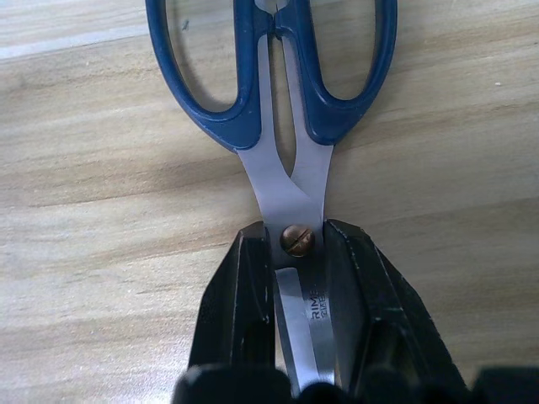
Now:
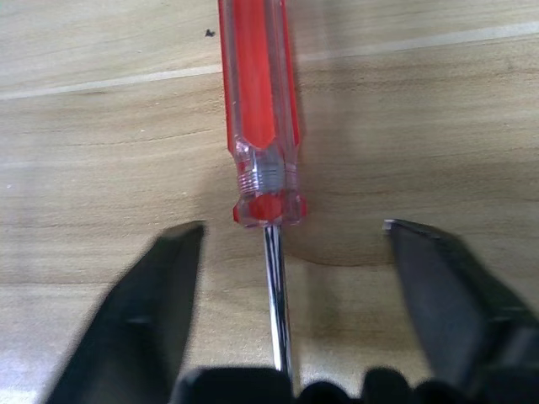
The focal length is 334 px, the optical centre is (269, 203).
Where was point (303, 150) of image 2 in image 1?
out of view
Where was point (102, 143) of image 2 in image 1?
out of view
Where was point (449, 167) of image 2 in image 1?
out of view
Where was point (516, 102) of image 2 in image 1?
[27, 116]
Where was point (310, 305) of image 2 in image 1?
out of view
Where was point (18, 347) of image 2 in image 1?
out of view
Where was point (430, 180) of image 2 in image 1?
out of view
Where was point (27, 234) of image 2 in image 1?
out of view
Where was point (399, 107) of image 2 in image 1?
out of view
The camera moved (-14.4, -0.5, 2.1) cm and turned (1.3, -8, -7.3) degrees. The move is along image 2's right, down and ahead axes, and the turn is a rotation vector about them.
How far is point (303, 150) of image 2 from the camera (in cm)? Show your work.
Match in image 1: out of view, so can't triangulate
Estimated depth: about 11.5 cm
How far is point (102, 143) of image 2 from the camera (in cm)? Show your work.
Match in image 1: out of view, so can't triangulate
Estimated depth: about 13.2 cm
